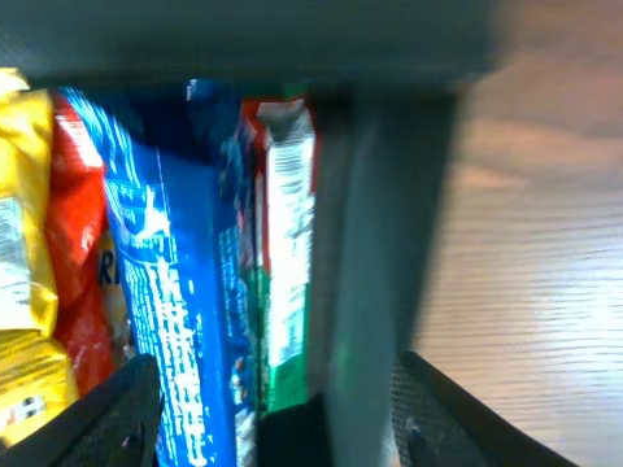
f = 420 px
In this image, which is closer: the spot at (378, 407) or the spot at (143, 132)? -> spot at (143, 132)
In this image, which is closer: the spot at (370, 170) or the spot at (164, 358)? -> spot at (164, 358)
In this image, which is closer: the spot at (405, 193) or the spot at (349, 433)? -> spot at (405, 193)
